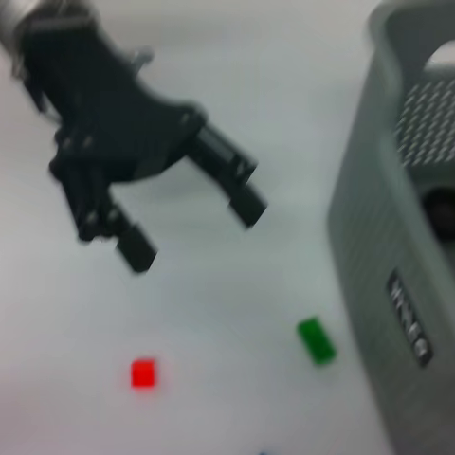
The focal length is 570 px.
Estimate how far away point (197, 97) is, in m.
0.551
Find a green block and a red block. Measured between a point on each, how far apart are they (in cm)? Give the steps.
Green block: at (321, 350), depth ≈ 39.9 cm
Red block: at (144, 367), depth ≈ 38.6 cm
Difference across the image ≈ 12.1 cm
Depth difference = 39.9 - 38.6 = 1.3 cm
Distance = sqrt(difference across the image^2 + depth difference^2) = sqrt(12.1^2 + 1.3^2) = 12.2 cm
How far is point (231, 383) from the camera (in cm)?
39.3
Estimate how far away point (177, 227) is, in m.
0.465
